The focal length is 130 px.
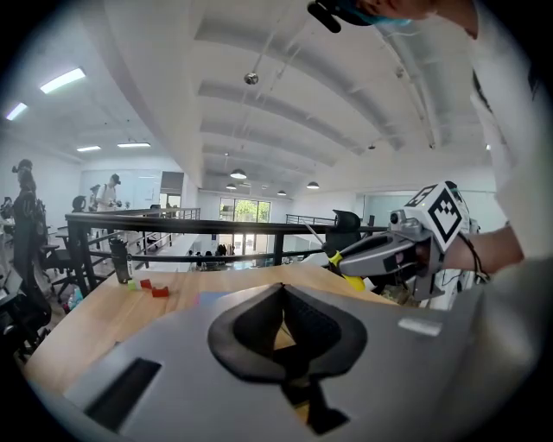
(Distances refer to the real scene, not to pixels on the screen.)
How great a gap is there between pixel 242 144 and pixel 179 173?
2.49m

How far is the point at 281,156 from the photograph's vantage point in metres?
4.94

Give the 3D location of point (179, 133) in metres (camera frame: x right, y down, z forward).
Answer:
(-2.005, -1.772, 2.006)

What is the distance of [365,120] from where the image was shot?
2305mm

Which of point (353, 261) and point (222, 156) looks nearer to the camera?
point (353, 261)

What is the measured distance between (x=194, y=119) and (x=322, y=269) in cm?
405.4

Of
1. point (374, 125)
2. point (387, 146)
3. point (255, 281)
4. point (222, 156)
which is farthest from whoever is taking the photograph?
point (222, 156)

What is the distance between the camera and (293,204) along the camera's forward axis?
6438mm

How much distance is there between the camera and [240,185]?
5.90m

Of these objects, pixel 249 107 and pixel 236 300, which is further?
pixel 249 107

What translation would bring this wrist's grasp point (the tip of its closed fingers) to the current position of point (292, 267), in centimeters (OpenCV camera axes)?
(9.2, 25.7, 70.3)

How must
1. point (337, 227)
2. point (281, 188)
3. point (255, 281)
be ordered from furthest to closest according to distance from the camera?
point (281, 188), point (337, 227), point (255, 281)

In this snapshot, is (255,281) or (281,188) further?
(281,188)

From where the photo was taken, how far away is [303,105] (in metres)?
2.58

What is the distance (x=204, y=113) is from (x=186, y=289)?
4225mm

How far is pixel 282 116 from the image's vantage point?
2977 mm

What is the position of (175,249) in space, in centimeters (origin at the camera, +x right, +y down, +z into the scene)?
(-232.6, 68.2, 251.9)

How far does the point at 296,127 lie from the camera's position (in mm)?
3390

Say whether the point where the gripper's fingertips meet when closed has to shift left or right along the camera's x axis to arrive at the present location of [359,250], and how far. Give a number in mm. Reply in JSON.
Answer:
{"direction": "right", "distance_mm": 126}

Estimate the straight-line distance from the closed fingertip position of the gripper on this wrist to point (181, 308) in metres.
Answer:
0.47

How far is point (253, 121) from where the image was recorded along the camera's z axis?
10.381 ft

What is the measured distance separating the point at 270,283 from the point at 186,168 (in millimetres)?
4151

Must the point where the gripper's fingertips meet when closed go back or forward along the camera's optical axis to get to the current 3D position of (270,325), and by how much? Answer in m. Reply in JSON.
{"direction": "back", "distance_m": 0.032}

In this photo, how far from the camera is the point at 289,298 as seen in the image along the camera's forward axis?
9.5 centimetres

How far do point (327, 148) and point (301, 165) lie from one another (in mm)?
1453

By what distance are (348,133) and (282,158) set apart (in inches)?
105.21

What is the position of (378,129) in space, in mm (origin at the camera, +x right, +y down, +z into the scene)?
(2600, -2340, 2451)
